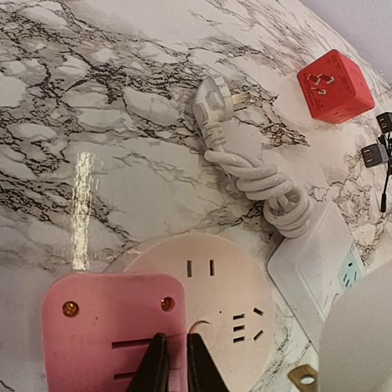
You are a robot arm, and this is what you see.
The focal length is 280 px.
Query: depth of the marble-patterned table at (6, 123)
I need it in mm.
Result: about 118 millimeters
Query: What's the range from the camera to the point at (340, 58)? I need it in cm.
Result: about 23.2 centimeters
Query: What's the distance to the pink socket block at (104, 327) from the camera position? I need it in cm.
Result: about 8.3 centimeters
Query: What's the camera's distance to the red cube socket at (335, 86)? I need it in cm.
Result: about 24.4 centimeters
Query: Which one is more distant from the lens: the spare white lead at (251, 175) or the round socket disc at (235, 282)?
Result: the spare white lead
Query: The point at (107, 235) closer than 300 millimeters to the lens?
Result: yes
